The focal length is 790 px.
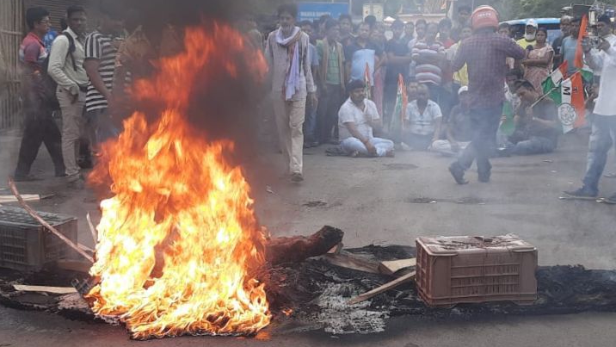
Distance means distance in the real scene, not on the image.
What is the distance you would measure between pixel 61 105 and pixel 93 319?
5015 mm

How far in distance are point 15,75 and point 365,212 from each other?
919 cm

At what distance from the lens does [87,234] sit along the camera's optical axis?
676 centimetres

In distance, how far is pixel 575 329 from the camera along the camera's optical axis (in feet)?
14.7

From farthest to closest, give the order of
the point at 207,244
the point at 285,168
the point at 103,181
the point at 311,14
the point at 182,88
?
the point at 311,14 → the point at 285,168 → the point at 103,181 → the point at 182,88 → the point at 207,244

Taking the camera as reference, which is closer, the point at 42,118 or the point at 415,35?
the point at 42,118

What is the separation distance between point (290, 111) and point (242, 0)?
2.99 metres

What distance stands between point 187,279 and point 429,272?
144cm

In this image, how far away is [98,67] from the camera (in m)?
8.59

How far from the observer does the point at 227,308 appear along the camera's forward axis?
14.8 ft

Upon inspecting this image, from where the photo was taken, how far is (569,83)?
43.1 ft

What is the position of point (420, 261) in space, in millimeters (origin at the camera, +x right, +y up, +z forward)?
(691, -541, 4873)

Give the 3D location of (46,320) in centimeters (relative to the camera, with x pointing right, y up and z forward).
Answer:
(-152, -86, 458)

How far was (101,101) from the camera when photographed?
875 centimetres

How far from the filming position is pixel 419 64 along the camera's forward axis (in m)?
13.8

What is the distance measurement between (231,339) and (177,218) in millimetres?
1058

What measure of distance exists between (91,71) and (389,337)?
5439 mm

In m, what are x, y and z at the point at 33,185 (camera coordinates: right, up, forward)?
(-3.14, -0.14, 8.97)

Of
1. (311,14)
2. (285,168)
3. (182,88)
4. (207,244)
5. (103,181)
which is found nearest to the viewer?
(207,244)

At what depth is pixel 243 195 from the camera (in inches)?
206

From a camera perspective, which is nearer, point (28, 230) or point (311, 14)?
point (28, 230)

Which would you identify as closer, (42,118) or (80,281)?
(80,281)

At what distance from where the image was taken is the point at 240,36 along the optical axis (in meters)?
7.02
